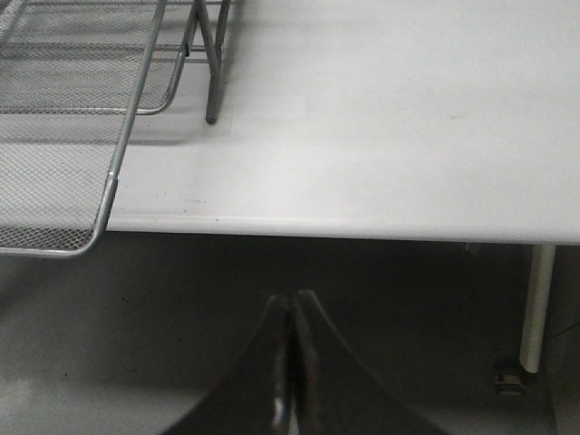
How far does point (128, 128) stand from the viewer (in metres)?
0.333

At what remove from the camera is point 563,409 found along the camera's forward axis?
0.776 m

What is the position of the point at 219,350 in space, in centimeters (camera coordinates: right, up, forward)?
(-14.8, -31.4, 98.1)

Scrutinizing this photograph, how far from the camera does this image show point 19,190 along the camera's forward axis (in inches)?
16.89

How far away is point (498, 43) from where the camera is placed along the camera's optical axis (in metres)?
0.485

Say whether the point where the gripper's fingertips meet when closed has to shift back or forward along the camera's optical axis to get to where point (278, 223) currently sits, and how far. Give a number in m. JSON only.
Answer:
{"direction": "forward", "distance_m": 0.278}

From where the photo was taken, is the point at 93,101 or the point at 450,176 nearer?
the point at 450,176

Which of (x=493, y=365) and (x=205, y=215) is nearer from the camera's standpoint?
(x=205, y=215)

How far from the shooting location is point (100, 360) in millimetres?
996

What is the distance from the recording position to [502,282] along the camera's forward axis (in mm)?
942

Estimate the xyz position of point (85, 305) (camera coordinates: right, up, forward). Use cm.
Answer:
(-47.2, -23.1, 105.3)

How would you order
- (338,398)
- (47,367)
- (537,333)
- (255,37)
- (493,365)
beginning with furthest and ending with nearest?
(47,367)
(493,365)
(537,333)
(255,37)
(338,398)

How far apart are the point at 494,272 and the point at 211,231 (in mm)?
754

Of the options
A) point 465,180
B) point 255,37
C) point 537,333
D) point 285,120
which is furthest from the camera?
point 537,333

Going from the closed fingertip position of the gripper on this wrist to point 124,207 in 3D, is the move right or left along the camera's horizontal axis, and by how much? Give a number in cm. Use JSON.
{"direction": "left", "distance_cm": 15.2}

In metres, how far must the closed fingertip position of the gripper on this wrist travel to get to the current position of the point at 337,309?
0.867

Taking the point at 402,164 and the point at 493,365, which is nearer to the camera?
the point at 402,164

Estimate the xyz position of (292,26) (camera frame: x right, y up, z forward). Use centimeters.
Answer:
(0.6, 20.9, 52.0)

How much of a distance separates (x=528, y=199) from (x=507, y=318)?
2.043 feet

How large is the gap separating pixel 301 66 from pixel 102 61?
224 millimetres

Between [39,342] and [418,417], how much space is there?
3.818 feet

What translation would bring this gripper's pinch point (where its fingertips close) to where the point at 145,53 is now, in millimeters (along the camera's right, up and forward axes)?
(-115, 153, 238)

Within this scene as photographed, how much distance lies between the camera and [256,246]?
947 mm

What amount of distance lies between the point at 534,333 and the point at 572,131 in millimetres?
424

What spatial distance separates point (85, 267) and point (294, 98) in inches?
33.21

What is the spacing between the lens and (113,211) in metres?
0.411

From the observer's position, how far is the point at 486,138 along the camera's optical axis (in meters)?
0.424
